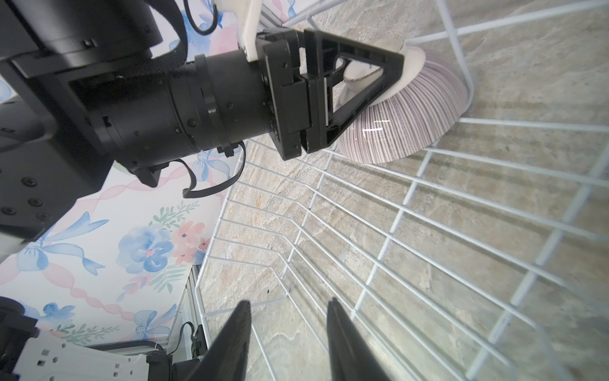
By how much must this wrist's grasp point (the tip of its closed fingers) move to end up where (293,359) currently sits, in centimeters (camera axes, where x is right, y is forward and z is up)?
(0.8, 18.0, -15.3)

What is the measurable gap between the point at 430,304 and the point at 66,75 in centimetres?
27.5

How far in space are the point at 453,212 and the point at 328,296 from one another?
155 millimetres

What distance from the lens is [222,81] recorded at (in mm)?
132

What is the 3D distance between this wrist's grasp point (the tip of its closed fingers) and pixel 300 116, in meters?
0.101

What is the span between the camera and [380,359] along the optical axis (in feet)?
0.637

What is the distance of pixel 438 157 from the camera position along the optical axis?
19.2 cm

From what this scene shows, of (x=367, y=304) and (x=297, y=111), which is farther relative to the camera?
(x=367, y=304)

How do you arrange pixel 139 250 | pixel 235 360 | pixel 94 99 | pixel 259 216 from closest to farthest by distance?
pixel 235 360, pixel 94 99, pixel 259 216, pixel 139 250

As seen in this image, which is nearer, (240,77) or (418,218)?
(240,77)

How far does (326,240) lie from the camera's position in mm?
274

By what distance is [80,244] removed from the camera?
527 millimetres

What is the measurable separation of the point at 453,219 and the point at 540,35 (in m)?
0.138

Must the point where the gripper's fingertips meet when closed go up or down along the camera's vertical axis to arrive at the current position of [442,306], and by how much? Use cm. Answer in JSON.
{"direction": "down", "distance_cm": 3.5}

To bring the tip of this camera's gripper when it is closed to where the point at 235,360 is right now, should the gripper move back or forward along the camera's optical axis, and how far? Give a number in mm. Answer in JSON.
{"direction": "back", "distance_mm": 25}

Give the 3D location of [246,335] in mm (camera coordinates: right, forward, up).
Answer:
(-16, 83, -53)

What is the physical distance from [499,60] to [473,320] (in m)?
0.190

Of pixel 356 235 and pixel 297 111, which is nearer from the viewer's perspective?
pixel 297 111

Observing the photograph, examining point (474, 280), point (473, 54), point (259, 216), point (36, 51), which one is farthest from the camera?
point (259, 216)

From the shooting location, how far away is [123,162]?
13.9 cm

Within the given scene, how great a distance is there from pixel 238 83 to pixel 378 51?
9.4cm

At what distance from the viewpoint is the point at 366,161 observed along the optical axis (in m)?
0.184

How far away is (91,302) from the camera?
0.583 meters

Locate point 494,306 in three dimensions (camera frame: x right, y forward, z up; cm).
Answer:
(14.0, 14.4, -7.4)

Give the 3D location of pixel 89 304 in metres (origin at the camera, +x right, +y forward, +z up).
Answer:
(-0.544, 0.584, -0.293)

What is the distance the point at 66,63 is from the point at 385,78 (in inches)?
7.24

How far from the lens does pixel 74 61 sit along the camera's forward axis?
0.335ft
